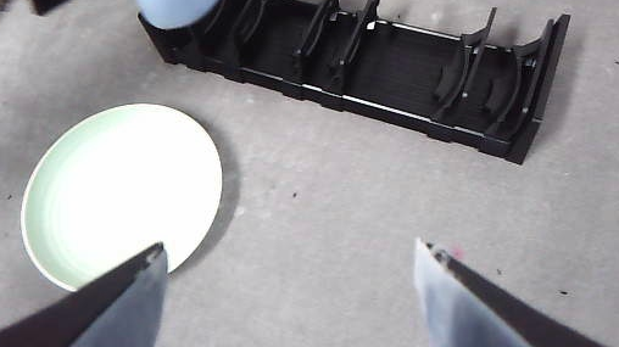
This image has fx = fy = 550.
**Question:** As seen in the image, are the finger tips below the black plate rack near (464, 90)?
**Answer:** yes

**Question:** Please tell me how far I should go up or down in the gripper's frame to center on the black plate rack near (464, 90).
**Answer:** down by 61 millimeters

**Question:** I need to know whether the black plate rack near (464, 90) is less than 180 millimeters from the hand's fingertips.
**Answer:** no

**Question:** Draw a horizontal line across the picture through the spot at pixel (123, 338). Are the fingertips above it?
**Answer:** yes

